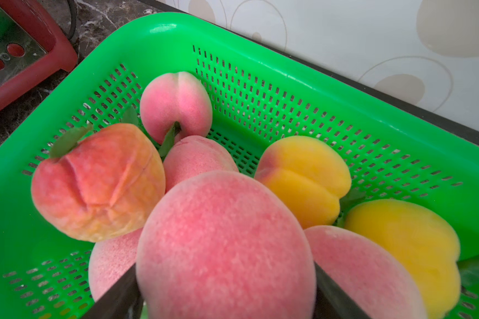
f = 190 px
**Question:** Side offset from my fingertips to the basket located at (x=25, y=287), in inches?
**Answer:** 5.8 to the left

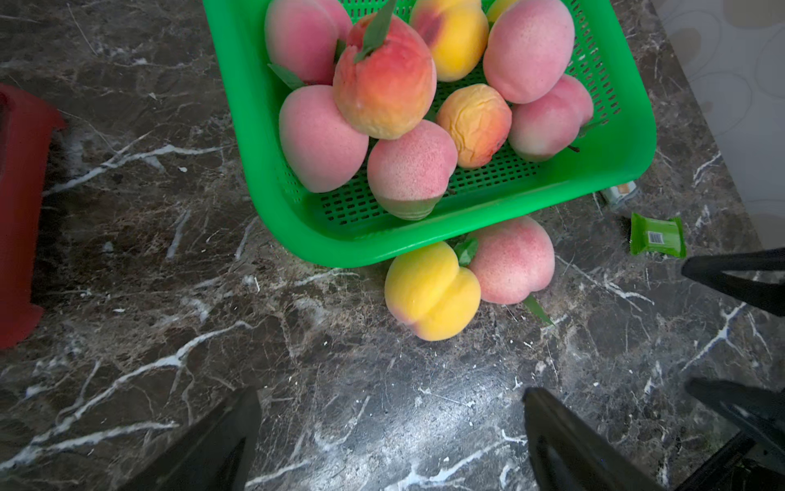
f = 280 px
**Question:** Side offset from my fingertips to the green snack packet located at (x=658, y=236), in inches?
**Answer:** 13.9 to the right

